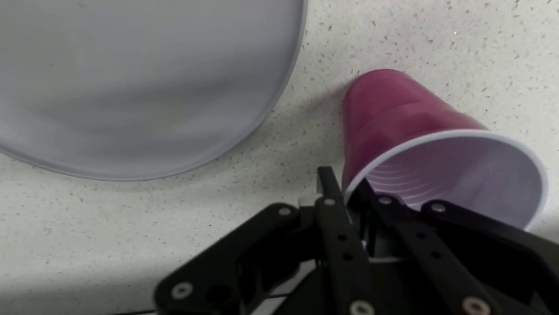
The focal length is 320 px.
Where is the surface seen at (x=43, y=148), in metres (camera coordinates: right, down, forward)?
(-0.182, -0.004, 0.242)

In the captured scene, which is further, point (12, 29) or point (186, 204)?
point (186, 204)

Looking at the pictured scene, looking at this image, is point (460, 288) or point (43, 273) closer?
point (460, 288)

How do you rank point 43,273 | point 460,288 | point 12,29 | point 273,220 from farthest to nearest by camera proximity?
point 43,273, point 12,29, point 273,220, point 460,288

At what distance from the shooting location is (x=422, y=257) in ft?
0.279

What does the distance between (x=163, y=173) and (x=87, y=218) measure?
0.101m

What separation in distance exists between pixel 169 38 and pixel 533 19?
248 mm

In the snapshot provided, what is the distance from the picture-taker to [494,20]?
0.720ft

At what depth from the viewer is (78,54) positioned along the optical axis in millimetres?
210

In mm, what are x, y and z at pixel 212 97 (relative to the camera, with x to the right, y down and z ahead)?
(-51, -41, 230)

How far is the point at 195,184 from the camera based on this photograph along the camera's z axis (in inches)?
11.04

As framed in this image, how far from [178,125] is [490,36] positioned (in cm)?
23.5

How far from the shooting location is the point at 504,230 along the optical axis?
0.341ft

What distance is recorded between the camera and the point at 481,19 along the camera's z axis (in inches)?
8.62

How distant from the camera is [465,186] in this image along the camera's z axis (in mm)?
176

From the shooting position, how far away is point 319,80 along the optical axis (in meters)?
0.235

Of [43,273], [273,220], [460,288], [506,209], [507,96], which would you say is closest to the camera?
[460,288]

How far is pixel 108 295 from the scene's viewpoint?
355 mm

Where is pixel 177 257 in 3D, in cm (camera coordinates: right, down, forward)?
(-10.9, 10.7, 32.9)

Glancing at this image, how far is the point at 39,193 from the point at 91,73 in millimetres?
132

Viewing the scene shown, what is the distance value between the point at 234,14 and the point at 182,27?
0.034 m

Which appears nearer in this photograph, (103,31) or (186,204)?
(103,31)

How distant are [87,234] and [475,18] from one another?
369 millimetres
